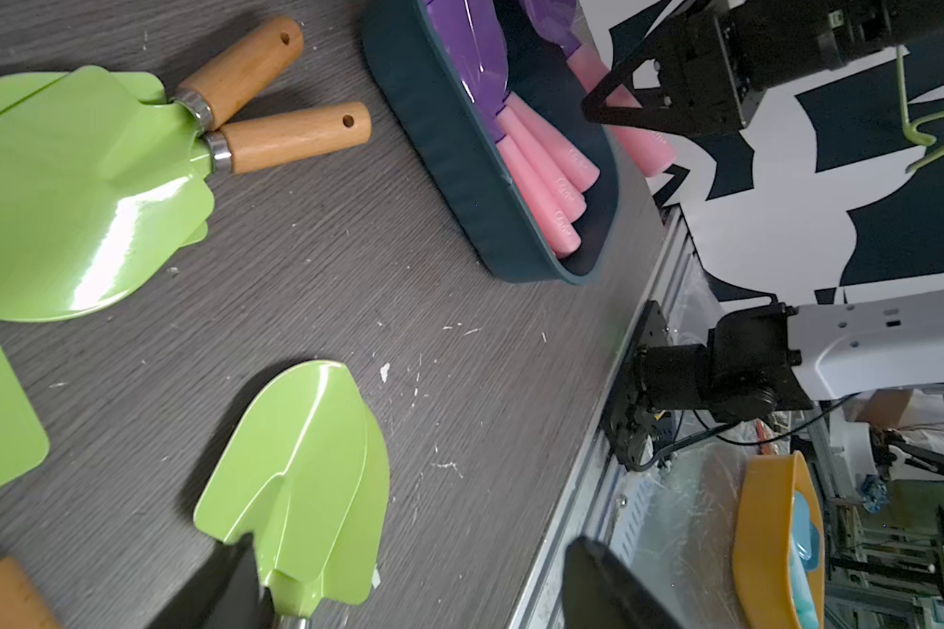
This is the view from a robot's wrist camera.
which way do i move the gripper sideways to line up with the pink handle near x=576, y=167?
Right.
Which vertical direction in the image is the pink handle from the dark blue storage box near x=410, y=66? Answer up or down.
Down.
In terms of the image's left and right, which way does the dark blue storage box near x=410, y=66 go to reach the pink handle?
Right.
